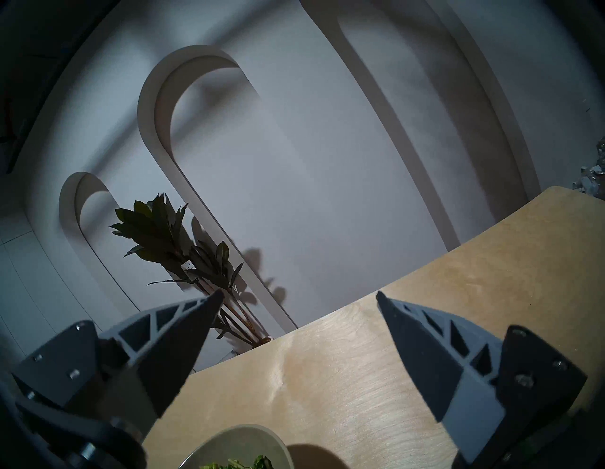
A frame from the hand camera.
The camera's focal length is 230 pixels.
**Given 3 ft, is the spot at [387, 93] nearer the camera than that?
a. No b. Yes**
a

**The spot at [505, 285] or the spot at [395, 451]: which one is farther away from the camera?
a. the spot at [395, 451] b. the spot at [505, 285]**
b

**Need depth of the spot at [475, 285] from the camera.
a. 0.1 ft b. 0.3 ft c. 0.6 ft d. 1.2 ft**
d

